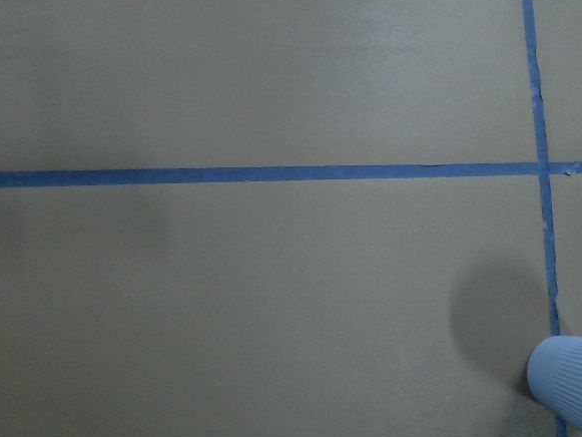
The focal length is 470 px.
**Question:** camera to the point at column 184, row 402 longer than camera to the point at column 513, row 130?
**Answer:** No.

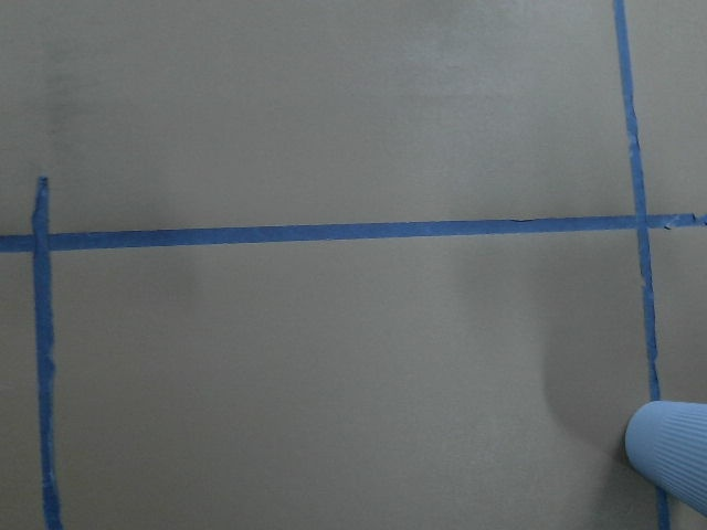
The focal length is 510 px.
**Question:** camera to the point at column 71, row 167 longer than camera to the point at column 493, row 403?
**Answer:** No.

